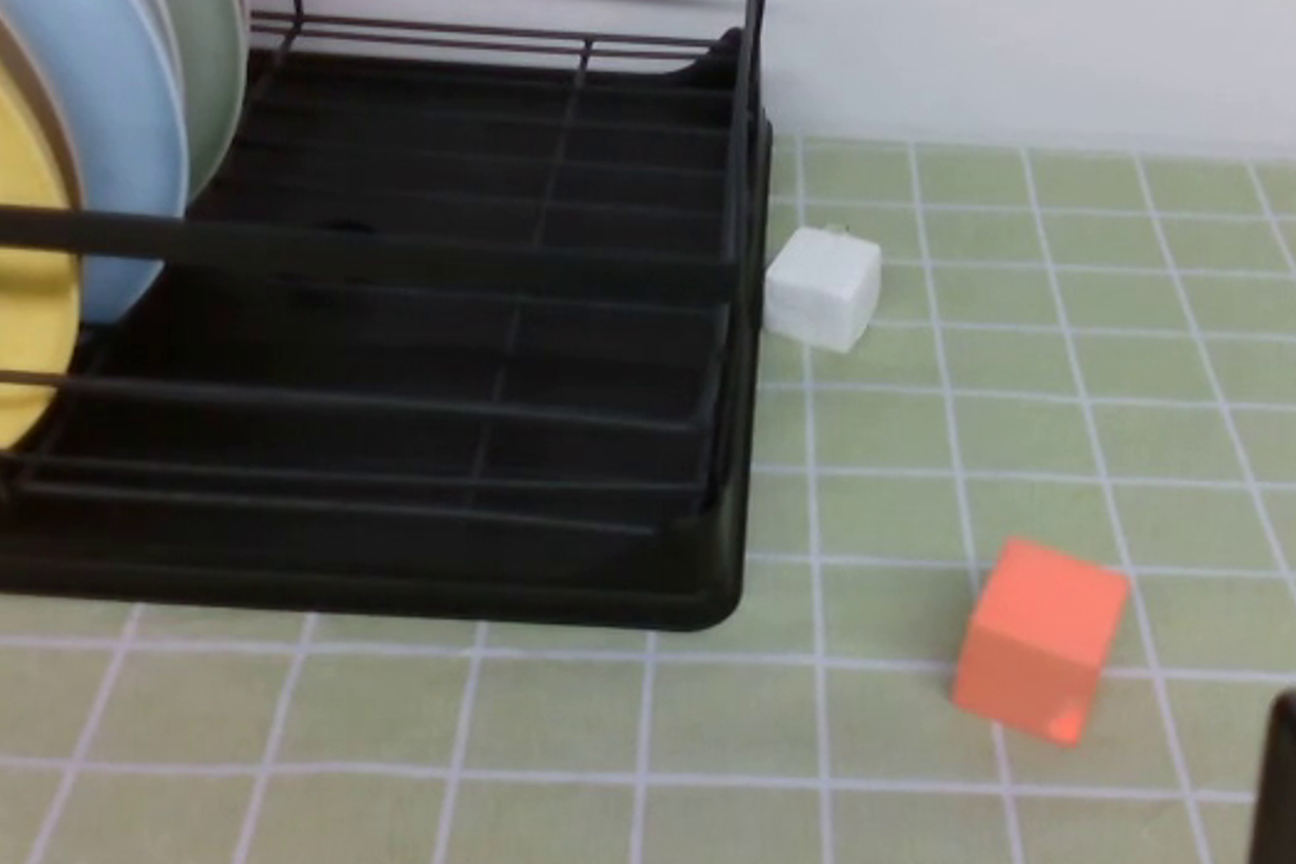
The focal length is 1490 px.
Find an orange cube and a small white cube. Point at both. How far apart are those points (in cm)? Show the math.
Orange cube: pixel (1040, 635), depth ≈ 41.4 cm
Small white cube: pixel (823, 287), depth ≈ 56.2 cm
Offset across the image ≈ 12.0 cm
Depth offset = 56.2 - 41.4 = 14.8 cm
Total distance = √(offset across the image² + depth offset²) = √(12.0² + 14.8²) = 19.1 cm
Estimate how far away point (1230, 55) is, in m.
0.71
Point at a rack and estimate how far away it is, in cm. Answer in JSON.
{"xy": [487, 339], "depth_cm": 55.1}
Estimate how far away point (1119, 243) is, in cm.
65.0
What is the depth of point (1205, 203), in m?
0.68
